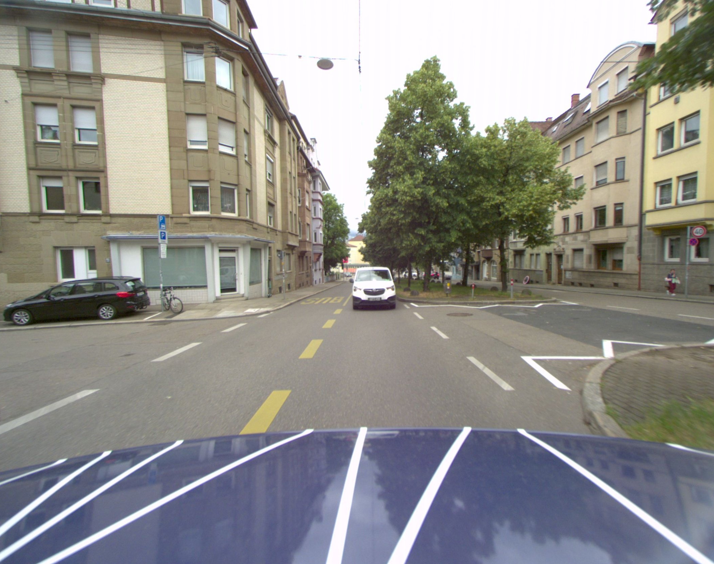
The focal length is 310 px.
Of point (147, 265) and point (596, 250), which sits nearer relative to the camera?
point (147, 265)

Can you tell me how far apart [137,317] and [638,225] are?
2966 cm

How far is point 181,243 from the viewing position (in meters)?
15.3

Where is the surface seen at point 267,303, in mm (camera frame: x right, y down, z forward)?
(-4807, 1139, 16720)

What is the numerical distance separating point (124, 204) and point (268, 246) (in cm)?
748

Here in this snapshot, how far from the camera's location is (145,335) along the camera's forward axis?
10.1 metres

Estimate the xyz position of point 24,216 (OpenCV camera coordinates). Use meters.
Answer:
(-15.03, -2.97, 14.19)

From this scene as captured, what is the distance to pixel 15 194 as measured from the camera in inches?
556

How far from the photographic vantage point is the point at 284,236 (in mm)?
24257

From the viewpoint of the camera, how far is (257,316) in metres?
13.0

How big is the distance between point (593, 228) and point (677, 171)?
22.6 feet

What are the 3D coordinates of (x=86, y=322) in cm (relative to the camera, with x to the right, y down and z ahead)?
(-1083, 160, 1264)

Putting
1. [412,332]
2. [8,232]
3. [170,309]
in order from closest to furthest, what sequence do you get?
[412,332] → [170,309] → [8,232]

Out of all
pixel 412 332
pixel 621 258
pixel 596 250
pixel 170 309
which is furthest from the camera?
pixel 596 250

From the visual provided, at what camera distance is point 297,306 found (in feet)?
54.6

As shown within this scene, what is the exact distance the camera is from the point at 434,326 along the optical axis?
371 inches

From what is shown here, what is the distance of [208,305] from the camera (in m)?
15.6

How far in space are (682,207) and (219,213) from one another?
25207 millimetres

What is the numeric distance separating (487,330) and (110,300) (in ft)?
45.1

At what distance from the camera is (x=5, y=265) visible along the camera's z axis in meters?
14.3

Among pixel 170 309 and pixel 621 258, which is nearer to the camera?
pixel 170 309

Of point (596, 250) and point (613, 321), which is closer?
point (613, 321)

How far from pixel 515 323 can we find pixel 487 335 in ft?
6.99
